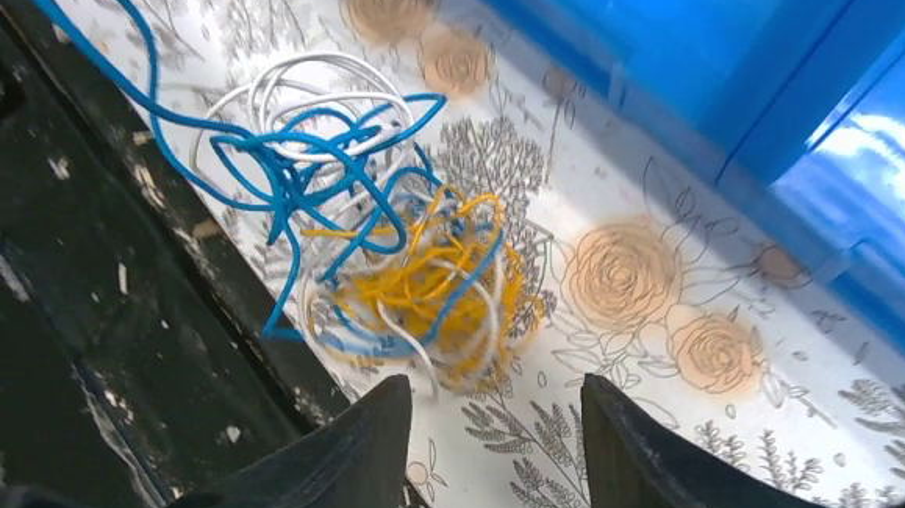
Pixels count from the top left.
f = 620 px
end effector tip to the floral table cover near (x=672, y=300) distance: 94 millimeters
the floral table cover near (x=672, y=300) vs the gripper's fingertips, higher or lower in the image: higher
